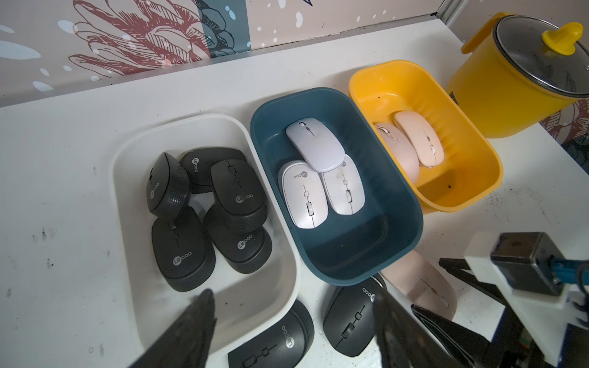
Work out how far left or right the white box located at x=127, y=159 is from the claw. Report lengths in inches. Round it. Left: 8 inches.
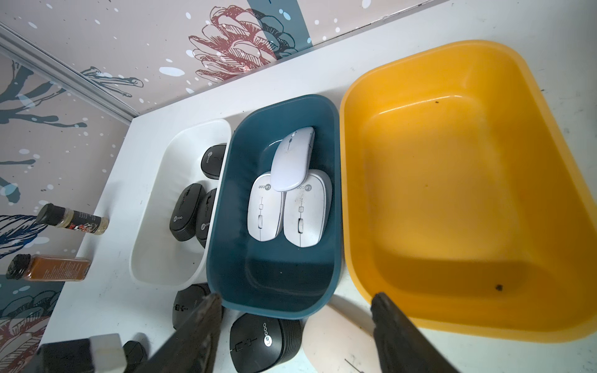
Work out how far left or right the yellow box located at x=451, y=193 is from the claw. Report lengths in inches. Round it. Right: 7 inches.
